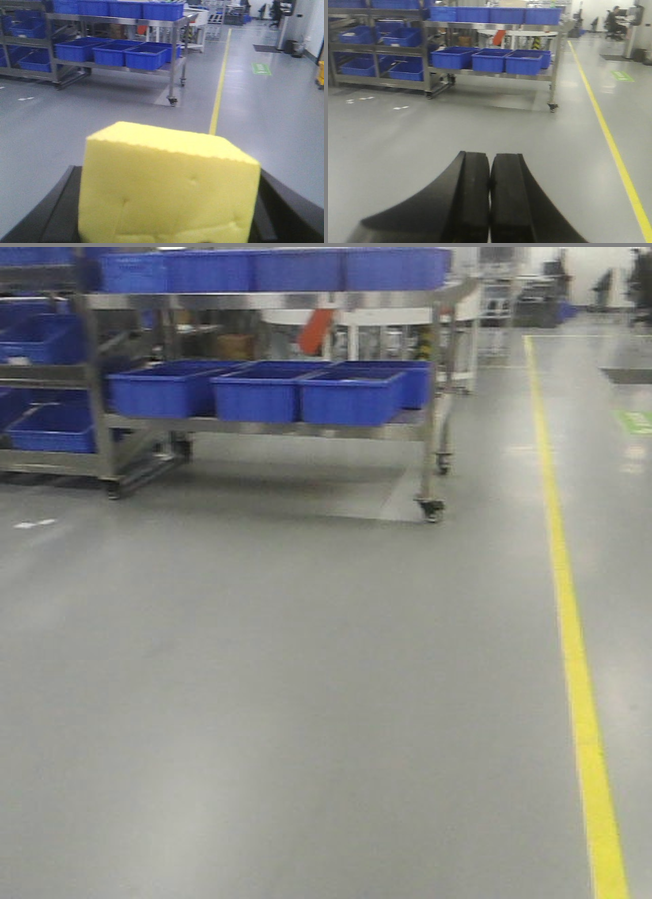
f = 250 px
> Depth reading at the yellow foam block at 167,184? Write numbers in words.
Eight centimetres
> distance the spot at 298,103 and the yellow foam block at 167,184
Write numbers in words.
Three hundred twenty-three centimetres
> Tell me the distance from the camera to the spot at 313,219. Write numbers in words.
Seven centimetres
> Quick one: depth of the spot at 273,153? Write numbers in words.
One hundred ninety-eight centimetres
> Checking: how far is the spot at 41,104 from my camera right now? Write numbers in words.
Two hundred sixty-three centimetres
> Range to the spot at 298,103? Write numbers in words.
Two hundred eighty-nine centimetres
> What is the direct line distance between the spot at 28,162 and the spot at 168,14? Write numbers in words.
One hundred seventy-two centimetres
